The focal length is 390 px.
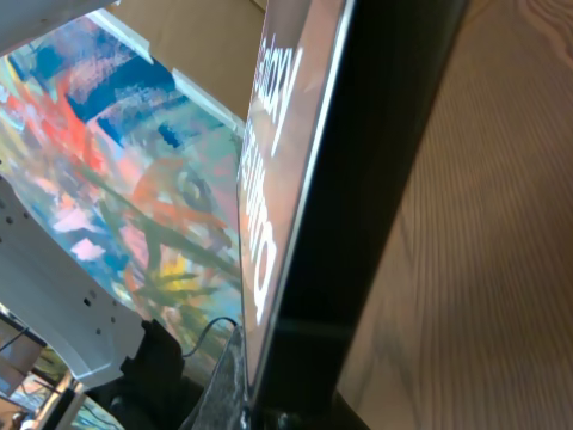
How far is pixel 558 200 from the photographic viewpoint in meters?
0.29

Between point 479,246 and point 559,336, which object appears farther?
point 479,246

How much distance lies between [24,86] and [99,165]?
0.829 feet

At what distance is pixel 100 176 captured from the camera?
103.3 cm

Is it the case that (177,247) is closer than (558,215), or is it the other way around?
(558,215)

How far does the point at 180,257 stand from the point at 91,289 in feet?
2.88

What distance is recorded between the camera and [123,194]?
106.3 centimetres

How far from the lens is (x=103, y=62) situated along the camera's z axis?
801mm

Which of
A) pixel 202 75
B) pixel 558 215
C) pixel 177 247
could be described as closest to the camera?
pixel 558 215

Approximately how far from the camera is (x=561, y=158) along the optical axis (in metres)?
0.31

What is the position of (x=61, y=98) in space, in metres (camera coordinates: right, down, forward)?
(-0.540, -0.280, 0.884)

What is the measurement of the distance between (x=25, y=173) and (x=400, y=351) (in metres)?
1.19

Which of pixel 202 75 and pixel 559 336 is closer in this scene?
pixel 559 336

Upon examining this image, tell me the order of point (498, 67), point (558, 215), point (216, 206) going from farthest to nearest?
point (216, 206), point (498, 67), point (558, 215)

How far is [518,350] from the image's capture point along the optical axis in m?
0.25

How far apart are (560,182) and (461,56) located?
0.33m

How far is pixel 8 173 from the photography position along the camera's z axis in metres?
1.11

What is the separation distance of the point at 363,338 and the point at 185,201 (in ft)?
2.50

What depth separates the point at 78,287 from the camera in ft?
1.06

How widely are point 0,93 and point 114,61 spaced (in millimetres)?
371

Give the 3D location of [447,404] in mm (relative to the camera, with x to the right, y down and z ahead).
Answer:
(105, 124, 262)

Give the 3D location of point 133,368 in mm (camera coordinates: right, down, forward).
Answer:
(-143, 143, 350)

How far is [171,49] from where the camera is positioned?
0.75m
